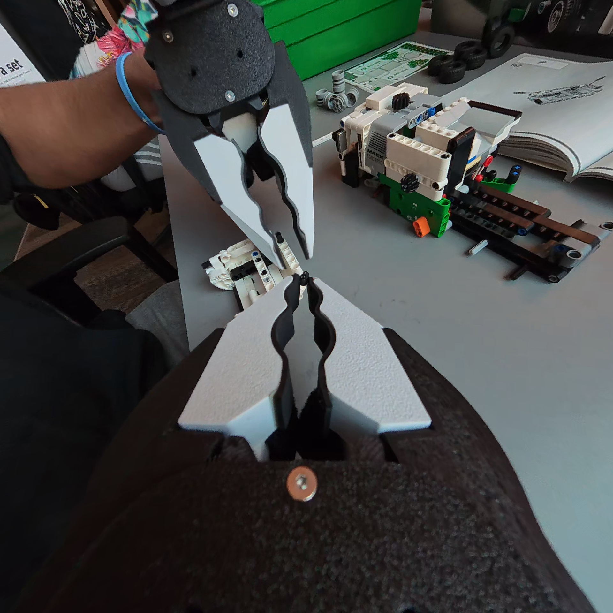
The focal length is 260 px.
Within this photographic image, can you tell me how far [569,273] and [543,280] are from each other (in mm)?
17

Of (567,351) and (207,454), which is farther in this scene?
(567,351)

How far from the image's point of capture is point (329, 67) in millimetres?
447

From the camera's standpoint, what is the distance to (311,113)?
38.0 centimetres

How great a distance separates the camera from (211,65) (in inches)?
6.07

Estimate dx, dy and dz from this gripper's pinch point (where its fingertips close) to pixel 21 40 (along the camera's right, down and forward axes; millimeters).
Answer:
(-468, -423, 271)

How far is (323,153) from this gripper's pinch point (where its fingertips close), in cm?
24.0

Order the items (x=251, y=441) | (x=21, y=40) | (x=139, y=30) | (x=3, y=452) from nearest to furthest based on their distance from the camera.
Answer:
1. (x=251, y=441)
2. (x=3, y=452)
3. (x=21, y=40)
4. (x=139, y=30)

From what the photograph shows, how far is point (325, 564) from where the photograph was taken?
0.132 feet

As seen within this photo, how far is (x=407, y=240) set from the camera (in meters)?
0.219

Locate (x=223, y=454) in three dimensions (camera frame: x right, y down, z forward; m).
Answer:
(-0.019, 0.033, 0.058)

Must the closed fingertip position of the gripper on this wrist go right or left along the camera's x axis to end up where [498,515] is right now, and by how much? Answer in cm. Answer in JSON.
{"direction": "right", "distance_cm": 3.7}

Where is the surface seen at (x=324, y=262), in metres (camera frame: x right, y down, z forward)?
(0.016, -0.039, 0.227)

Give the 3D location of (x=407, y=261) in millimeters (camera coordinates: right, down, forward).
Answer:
(82, -37, 208)

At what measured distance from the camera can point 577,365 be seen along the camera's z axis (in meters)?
0.146

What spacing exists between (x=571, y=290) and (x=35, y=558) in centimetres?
40.3

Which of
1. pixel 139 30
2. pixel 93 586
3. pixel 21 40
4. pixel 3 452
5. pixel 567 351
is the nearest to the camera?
pixel 93 586

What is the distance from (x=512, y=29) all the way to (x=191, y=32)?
417 mm

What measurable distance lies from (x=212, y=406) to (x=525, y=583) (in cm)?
6.7

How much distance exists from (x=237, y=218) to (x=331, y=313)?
12.2 centimetres

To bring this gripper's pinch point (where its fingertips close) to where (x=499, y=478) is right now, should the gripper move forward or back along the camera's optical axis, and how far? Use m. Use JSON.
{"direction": "back", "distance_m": 0.099}

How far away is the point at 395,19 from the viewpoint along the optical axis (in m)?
0.427

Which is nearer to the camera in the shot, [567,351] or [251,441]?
[251,441]

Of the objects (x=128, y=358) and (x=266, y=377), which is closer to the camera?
(x=266, y=377)

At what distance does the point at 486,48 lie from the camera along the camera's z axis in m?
0.343

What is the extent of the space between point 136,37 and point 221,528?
42.09 inches

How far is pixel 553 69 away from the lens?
0.296 metres
